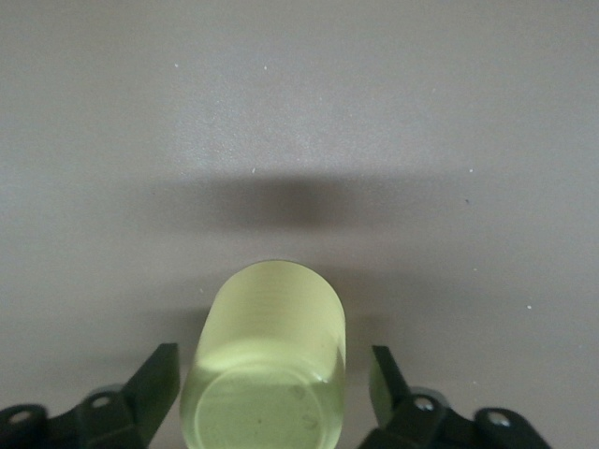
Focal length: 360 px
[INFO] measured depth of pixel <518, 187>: 19 cm
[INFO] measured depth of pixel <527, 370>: 20 cm
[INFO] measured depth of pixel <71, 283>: 20 cm
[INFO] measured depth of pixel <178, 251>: 20 cm
